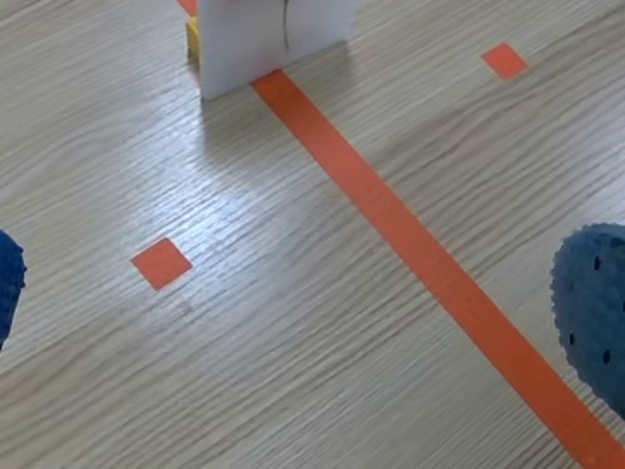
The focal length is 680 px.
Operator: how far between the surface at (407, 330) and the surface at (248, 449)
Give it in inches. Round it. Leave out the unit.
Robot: 3
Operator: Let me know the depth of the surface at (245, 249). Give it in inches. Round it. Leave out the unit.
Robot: 12
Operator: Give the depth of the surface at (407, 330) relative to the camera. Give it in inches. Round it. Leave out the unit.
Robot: 12
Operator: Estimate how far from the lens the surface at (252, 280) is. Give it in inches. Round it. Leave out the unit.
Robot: 12
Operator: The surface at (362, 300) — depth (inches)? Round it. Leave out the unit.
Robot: 12
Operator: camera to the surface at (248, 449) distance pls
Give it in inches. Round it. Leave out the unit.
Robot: 11
